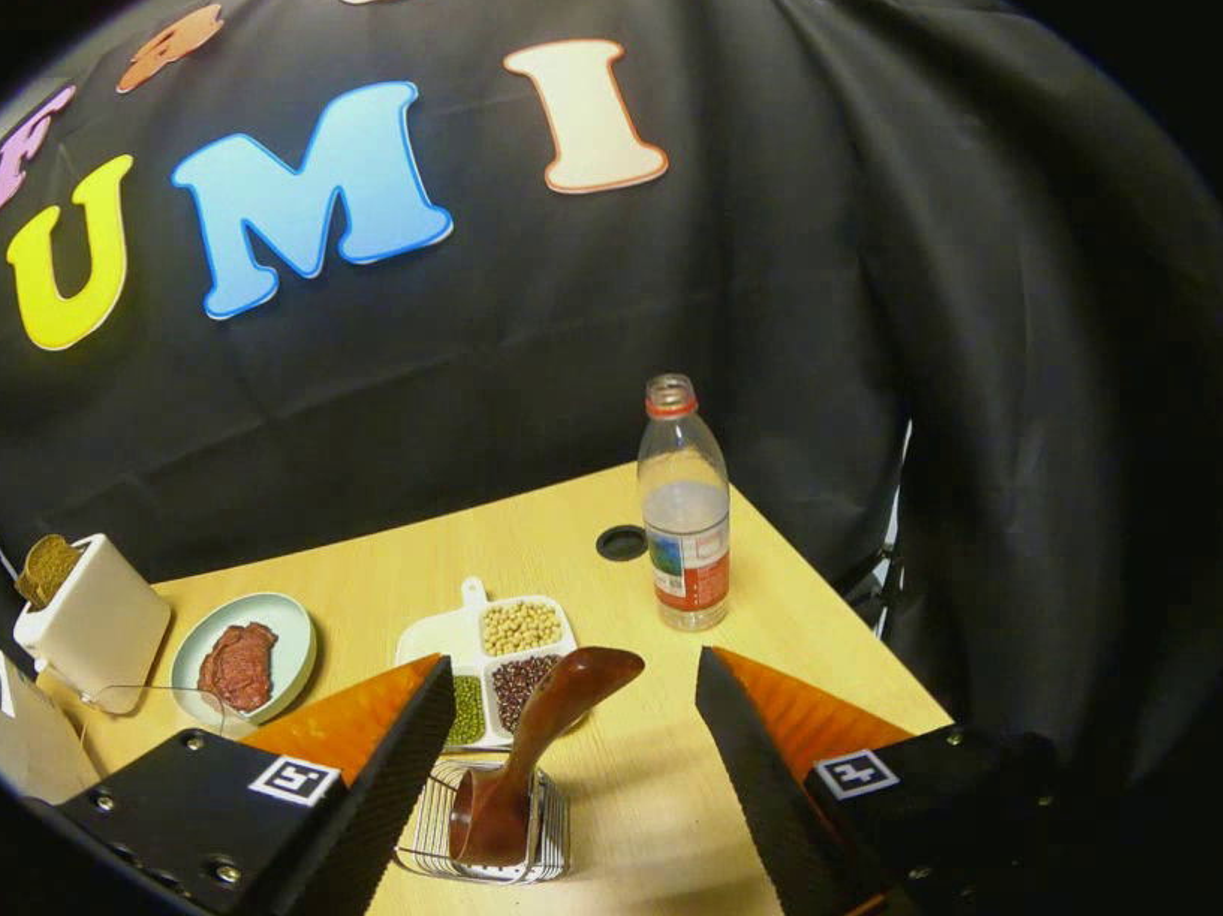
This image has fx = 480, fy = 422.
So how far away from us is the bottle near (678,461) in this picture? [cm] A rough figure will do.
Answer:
27 cm
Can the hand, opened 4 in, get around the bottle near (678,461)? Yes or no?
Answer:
yes
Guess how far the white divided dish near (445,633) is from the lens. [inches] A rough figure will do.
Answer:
15 in
